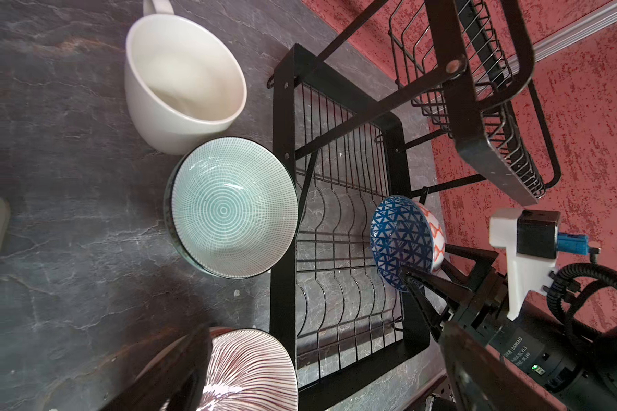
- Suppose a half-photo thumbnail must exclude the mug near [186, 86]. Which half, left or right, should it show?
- right
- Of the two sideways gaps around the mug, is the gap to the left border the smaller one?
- yes
